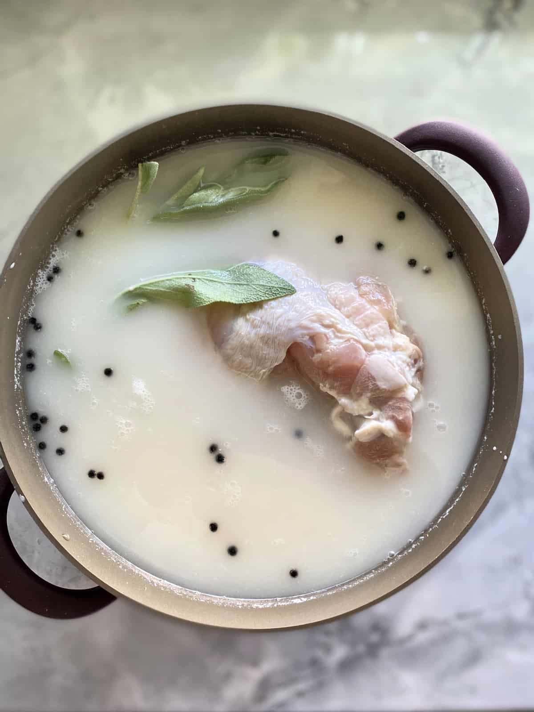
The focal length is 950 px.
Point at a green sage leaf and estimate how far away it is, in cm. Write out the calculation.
Pixel: (215, 286)
Opposite edges: (121, 293), (292, 285)
Apparent size = sqrt((292 - 121)^2 + (293 - 285)^2) = 171 px
Real size: about 8.5 cm
Distance from the camera = focal length * real size / apparent size = 950 * 8.5 / 171 = 47.2 cm
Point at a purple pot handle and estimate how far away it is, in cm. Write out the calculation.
Pixel: (486, 169)
Opposite edges: (434, 121), (526, 229)
Apparent size = sqrt((526 - 434)^2 + (229 - 121)^2) = 142 px
Real size: about 7.0 cm
Distance from the camera = focal length * real size / apparent size = 950 * 7.0 / 142 = 46.8 cm
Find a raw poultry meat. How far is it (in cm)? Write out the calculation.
Pixel: (334, 355)
Opposite edges: (216, 304), (411, 409)
Apparent size = sqrt((411 - 216)^2 + (409 - 304)^2) = 221 px
Real size: about 11.0 cm
Distance from the camera = focal length * real size / apparent size = 950 * 11.0 / 221 = 47.3 cm
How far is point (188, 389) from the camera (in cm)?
48.5
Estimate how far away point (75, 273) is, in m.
0.492
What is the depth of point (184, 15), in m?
0.569
